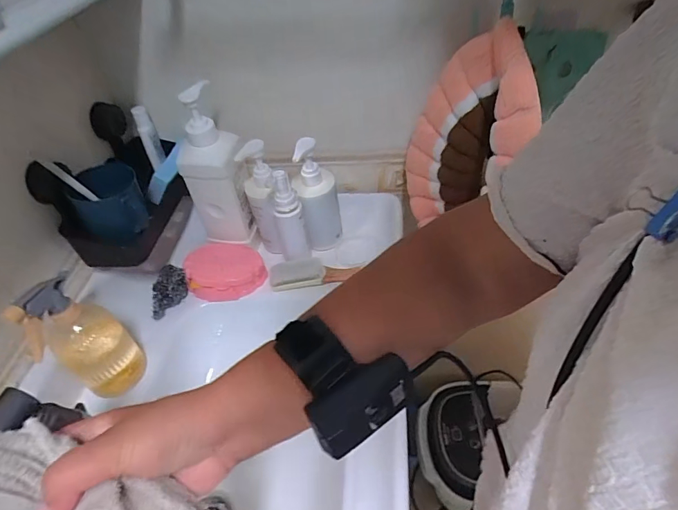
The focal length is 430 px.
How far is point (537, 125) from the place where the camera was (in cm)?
48.9

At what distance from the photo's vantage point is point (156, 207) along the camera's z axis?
2.201ft

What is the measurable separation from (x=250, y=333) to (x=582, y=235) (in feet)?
1.920

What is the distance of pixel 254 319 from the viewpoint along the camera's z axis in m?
0.724

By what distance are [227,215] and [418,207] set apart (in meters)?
0.317

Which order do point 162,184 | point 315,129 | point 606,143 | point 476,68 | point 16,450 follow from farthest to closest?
point 315,129 → point 162,184 → point 476,68 → point 16,450 → point 606,143

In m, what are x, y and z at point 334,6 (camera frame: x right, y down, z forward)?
(-0.005, -0.300, 0.523)

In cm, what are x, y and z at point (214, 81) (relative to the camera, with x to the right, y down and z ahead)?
(-18.2, -25.4, 63.5)

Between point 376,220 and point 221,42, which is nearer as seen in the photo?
point 221,42

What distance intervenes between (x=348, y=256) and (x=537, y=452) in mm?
561

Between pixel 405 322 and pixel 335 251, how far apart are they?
0.454m

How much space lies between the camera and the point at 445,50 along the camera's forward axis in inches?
25.14

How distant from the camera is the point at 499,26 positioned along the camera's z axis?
485mm

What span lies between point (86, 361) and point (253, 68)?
44.8 centimetres

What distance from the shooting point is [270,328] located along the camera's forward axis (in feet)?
2.403

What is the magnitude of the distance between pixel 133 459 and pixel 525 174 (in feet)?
0.928

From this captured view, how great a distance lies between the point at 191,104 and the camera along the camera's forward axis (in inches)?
22.42

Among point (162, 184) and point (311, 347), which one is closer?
point (311, 347)

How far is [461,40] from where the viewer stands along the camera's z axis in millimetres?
632

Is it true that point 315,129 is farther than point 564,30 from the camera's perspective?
Yes

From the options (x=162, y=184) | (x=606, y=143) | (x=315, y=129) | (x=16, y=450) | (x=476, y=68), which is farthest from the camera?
(x=315, y=129)

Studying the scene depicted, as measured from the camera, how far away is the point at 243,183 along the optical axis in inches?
26.75

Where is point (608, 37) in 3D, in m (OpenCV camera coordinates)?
(0.349, -0.282, 0.560)
